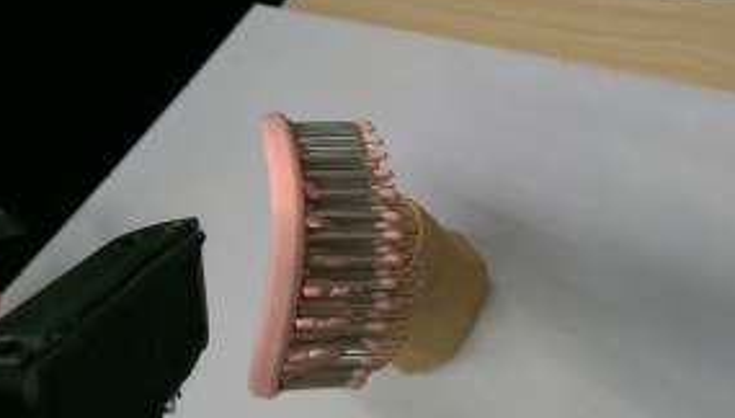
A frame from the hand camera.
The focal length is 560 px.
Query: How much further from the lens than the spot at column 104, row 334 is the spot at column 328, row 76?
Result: ~0.434 m
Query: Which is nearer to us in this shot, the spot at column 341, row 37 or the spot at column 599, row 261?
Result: the spot at column 599, row 261
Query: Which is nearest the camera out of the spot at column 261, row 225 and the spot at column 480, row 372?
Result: the spot at column 480, row 372
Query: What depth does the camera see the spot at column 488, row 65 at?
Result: ~0.408 m
